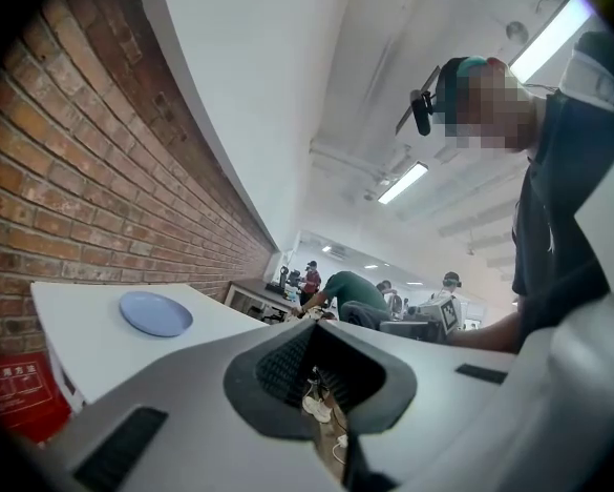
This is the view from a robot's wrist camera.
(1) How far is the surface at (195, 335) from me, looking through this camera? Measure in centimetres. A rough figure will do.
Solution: 43 centimetres.
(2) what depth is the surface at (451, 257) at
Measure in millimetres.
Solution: 3550 millimetres.
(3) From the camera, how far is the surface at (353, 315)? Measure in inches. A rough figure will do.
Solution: 11 inches.
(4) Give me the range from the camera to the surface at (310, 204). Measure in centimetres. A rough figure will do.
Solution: 391 centimetres.
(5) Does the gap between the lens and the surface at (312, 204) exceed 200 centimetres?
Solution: Yes.
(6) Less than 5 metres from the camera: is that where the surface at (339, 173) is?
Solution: Yes.
